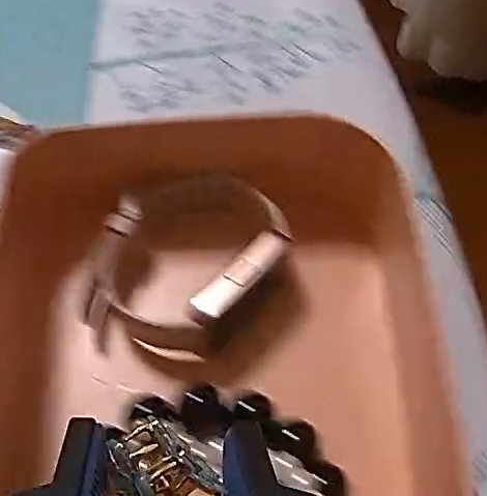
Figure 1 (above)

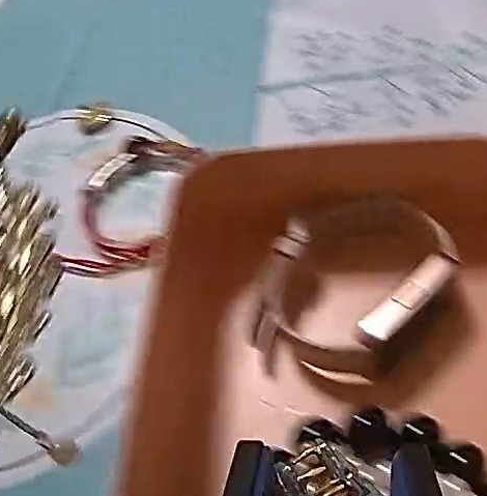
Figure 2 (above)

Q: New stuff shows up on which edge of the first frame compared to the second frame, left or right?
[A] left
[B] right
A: B
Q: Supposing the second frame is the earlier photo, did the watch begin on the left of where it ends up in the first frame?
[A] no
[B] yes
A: A
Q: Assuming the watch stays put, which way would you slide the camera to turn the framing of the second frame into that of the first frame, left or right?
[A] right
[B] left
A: A
